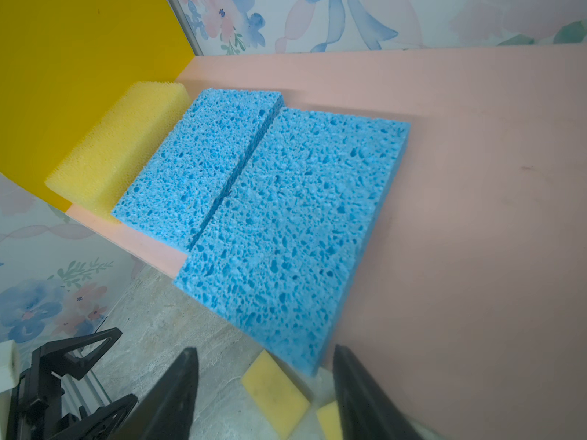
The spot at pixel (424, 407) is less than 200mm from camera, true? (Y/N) Y
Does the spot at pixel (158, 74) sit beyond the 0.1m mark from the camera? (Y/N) Y
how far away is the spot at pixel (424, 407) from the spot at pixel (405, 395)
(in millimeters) 6mm
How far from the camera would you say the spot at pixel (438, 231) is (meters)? 0.120m
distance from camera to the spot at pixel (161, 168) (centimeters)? 16.3cm
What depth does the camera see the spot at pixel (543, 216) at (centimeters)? 11.5cm
